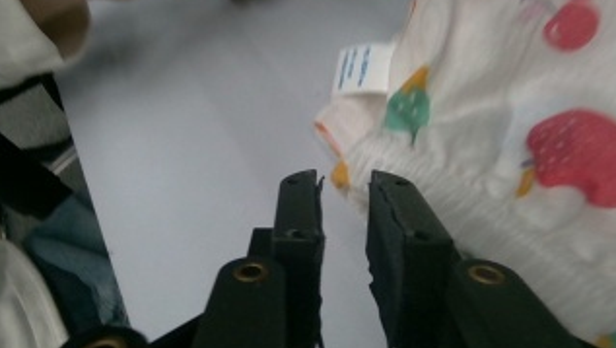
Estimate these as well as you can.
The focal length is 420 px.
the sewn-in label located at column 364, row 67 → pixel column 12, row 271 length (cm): 30.5
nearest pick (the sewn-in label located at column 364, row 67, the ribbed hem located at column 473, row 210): ribbed hem
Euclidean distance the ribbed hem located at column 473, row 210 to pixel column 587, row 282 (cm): 2.5
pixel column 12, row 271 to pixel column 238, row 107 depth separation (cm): 9.8
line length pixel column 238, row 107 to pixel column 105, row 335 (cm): 16.4
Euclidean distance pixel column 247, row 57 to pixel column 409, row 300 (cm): 18.0
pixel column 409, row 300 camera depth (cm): 7.1
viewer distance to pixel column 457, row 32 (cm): 14.4
